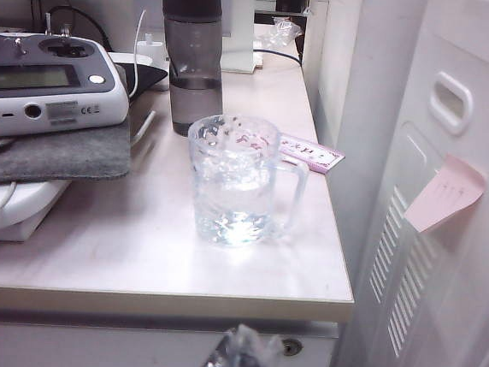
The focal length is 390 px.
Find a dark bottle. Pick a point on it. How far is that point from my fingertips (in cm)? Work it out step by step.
Where the fingertips would meet: pixel (232, 347), depth ≈ 9.5 cm
Dark bottle: pixel (191, 7), depth ≈ 44.9 cm
Forward = object depth - fingertip depth = 44.9 - 9.5 = 35.4 cm
Right of the fingertips ≈ -8.1 cm
Down from the fingertips ≈ -25.0 cm
Straight-line distance = √(forward² + right² + down²) = √(35.4² + (-8.1)² + (-25.0)²) = 44.1 cm
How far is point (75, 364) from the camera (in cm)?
36.9
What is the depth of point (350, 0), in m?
0.529
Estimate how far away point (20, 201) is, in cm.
29.2
